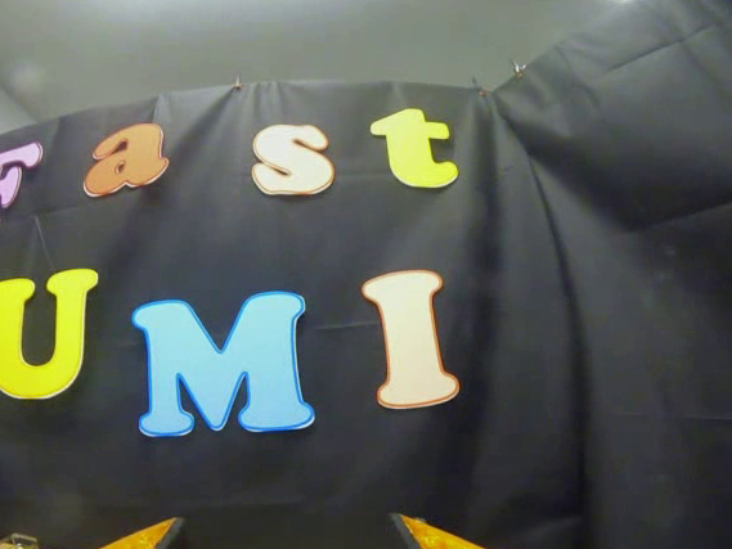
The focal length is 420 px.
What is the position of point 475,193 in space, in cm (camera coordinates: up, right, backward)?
(23.1, 27.1, -97.9)

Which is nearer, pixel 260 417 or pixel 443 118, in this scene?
pixel 260 417

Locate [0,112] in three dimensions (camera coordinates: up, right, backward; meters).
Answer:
(1.350, -2.120, -1.639)

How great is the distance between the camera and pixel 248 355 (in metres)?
0.765

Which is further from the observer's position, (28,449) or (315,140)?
(315,140)

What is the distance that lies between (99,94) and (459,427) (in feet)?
8.435

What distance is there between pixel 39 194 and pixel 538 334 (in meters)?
1.285

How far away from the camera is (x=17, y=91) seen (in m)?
1.683

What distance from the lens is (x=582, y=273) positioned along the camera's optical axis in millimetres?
785

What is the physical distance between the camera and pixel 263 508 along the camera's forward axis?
66.9cm

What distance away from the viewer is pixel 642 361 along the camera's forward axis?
60.5cm

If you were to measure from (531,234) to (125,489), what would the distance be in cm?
110.1

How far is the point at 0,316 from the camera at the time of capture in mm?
693

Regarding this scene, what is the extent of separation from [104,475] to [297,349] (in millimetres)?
524

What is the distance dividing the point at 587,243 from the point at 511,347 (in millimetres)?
302

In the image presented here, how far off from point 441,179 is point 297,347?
57.7cm

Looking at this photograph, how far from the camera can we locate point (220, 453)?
69.7cm

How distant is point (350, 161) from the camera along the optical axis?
975mm

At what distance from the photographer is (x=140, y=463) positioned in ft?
2.167

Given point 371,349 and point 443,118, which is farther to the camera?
point 443,118

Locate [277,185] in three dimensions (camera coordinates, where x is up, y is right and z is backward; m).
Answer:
(0.237, -0.194, -0.921)
